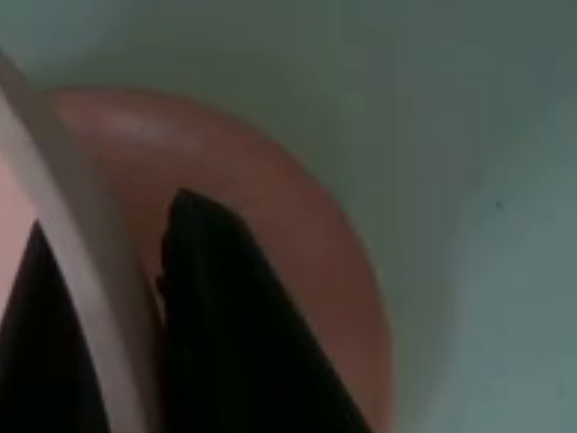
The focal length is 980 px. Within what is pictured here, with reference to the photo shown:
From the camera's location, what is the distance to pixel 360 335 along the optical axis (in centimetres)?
22.0

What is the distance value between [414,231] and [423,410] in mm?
43

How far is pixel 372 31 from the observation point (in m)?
0.26

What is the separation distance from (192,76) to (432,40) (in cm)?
6.1

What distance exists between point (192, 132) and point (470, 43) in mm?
72

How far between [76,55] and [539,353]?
0.473 feet

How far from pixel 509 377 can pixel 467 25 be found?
3.71 inches

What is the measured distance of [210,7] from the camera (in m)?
0.27

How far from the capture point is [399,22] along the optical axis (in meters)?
0.26

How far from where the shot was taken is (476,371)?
8.48 inches

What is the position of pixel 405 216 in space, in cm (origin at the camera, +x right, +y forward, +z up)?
(2.5, 23.6, 0.0)

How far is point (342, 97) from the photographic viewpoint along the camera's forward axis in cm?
25.5

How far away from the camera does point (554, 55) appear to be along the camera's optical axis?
0.25m

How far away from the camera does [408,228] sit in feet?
0.77

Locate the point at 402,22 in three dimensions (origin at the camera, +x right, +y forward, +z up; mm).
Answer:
(27, 264, 50)

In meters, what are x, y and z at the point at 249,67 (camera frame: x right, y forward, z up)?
(-0.012, 0.262, 0.039)

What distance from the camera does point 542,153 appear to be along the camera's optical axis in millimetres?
241
